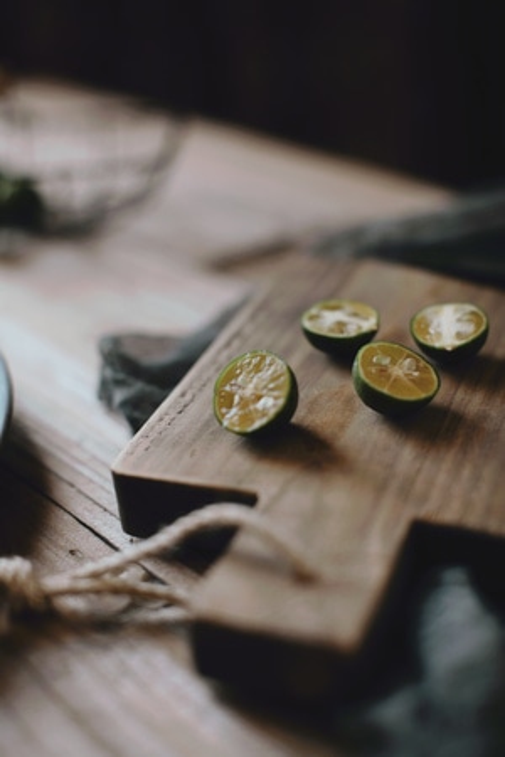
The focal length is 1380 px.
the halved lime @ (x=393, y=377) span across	3.9 cm
